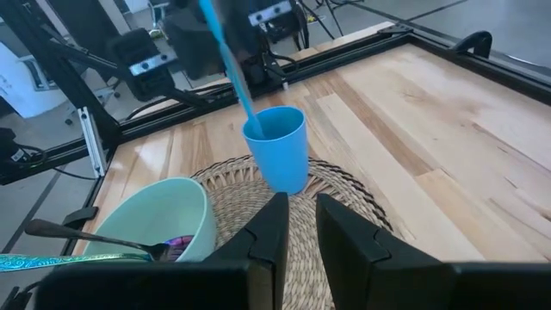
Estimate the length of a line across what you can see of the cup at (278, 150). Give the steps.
True span ≈ 6.7 cm
Endpoints: (251, 153), (306, 148)
Span in the image = √((306 - 251)² + (153 - 148)²) = 55 px
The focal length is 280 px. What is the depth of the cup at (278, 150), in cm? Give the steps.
Depth = focal length × true span / span in the image = 280 × 6.7 / 55 = 34.1 cm
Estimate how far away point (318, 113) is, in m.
0.543
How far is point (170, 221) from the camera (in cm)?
35.9
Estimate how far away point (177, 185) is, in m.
0.347
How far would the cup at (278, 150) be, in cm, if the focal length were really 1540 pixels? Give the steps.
Depth = focal length × true span / span in the image = 1540 × 6.7 / 55 = 187.6 cm
